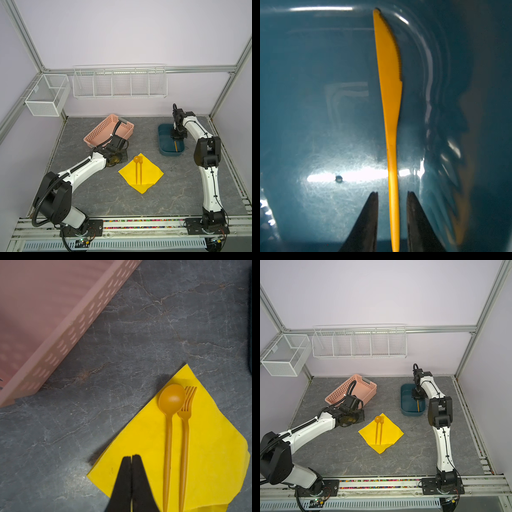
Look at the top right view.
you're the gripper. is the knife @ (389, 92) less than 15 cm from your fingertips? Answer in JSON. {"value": true}
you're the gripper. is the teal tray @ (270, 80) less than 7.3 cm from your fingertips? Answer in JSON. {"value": false}
